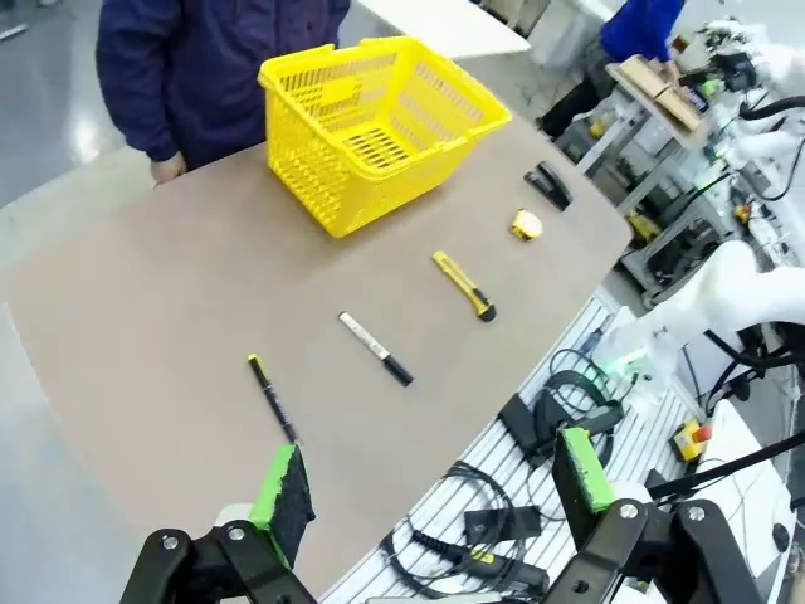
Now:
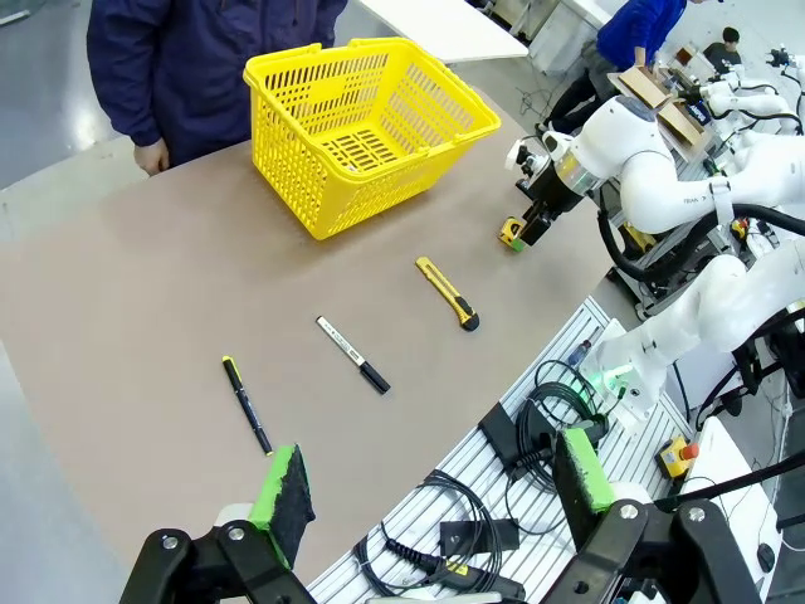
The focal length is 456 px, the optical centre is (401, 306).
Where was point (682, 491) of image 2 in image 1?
[697, 471]
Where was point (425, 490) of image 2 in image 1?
[449, 480]
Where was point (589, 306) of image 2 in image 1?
[599, 295]
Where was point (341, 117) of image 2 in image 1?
[353, 117]
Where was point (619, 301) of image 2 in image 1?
[626, 290]
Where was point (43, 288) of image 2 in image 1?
[64, 295]
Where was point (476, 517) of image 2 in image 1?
[498, 506]
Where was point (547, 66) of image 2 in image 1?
[545, 59]
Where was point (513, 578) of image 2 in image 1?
[537, 564]
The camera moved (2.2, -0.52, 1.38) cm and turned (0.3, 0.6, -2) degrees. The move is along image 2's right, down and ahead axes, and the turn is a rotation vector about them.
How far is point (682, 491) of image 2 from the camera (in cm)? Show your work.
Same point in image 1: (697, 471)
Lens distortion: too large to triangulate
Estimated depth ≈ 85.5 cm
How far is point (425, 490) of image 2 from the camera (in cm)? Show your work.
Same point in image 1: (449, 480)
Lens distortion: too large to triangulate
Estimated depth ≈ 71.2 cm
